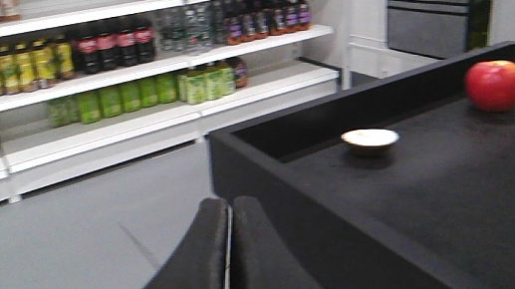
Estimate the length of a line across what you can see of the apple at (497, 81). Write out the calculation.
Physical span ≈ 8.9 cm
Edges: (497, 60), (497, 111)
Apparent span = 111 - 60 = 51 px
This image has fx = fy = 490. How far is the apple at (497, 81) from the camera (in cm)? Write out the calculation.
Depth = focal length * physical span / apparent span = 490 * 8.9 / 51 = 85.5 cm
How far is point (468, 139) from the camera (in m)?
0.789
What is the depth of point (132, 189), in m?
2.175
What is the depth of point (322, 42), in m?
3.130
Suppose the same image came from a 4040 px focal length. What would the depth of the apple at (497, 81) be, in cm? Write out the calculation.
Depth = focal length * physical span / apparent span = 4040 * 8.9 / 51 = 705.0 cm
